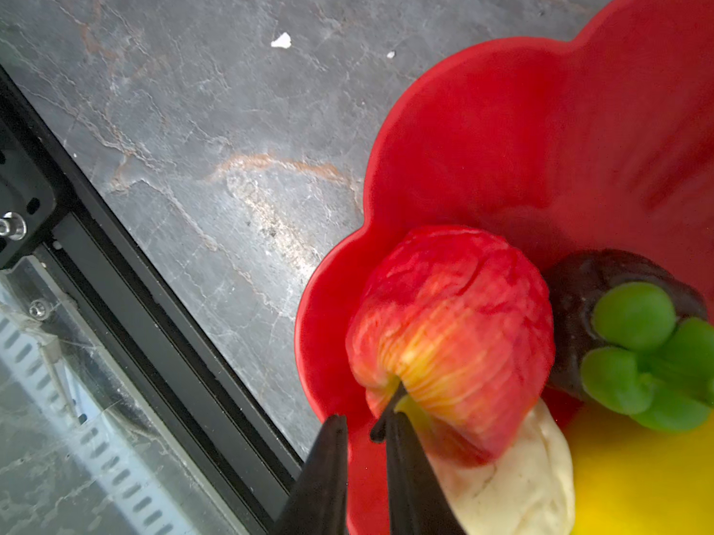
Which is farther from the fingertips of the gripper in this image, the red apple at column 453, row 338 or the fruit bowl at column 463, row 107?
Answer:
The fruit bowl
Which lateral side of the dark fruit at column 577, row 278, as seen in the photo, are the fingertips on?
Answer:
Left
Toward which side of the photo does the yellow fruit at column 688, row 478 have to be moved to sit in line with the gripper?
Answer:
Left
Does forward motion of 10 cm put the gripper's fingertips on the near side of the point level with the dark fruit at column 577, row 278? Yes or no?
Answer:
No
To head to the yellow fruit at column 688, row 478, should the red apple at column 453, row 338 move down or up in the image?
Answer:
Down
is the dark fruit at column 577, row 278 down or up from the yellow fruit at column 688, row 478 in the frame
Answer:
Up
